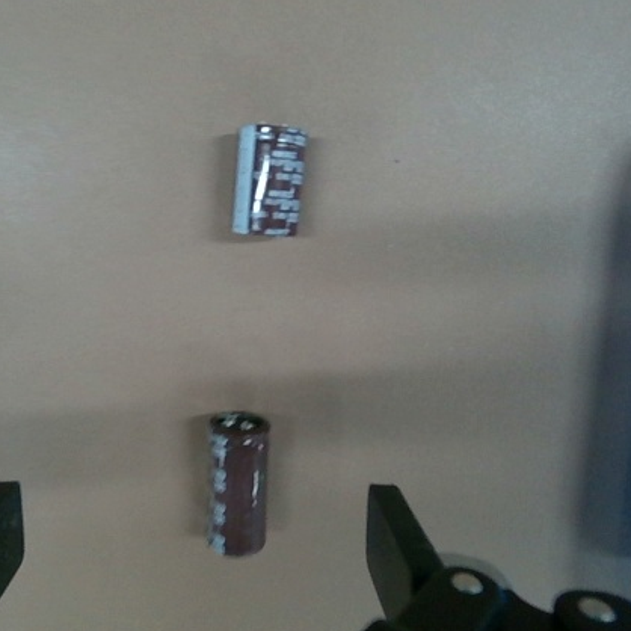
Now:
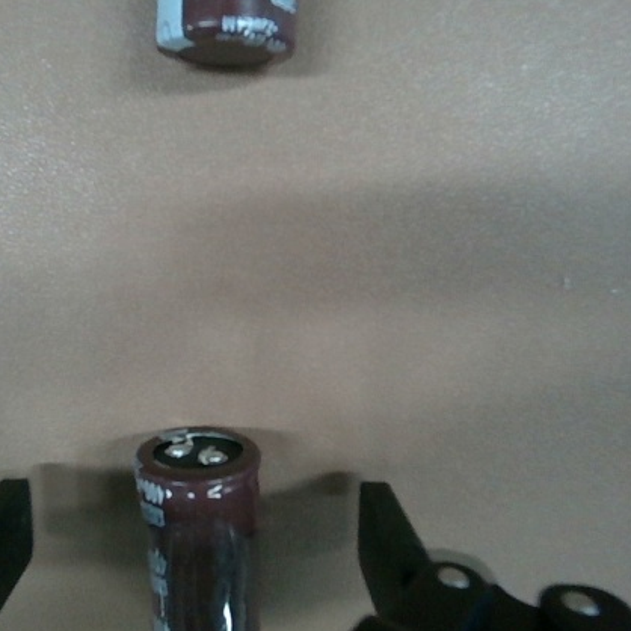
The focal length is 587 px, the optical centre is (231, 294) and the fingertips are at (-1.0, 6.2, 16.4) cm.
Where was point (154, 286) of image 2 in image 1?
[217, 339]
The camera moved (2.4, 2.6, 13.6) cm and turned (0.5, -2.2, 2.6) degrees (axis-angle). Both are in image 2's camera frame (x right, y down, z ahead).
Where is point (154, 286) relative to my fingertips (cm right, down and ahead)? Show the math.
Same point in image 1: (217, 339)
Lens distortion: small
Corrected for the turn = (217, 339) rotated by (-0.5, 2.2, -2.6) degrees = (242, 344)
Disparity in x = 242 - 154 = 88 px
Pixels from centre = 242 - 231 = 11 px
Depth = (focal length · move right - pixels from centre · move ahead) / disparity = (587 · 2.4 - 11 · 13.6) / 88 = (1408.8 - 149.6) / 88 = 1259.2 / 88 = 14.3 cm
Right of the camera = (x - centre x) · depth / focal length = (154 - 231) · 14.3 / 587 = -1.9 cm
Down from the camera = (y - centre y) · depth / focal length = (286 - 294) · 14.3 / 587 = -0.2 cm
From the fingertips = (right, down, depth) - fingertips = (-1.9, -0.2, 14.3) - (-1.0, 6.2, 16.4) = (-0.9, -6.4, -2.1) cm
Between the fingers? no
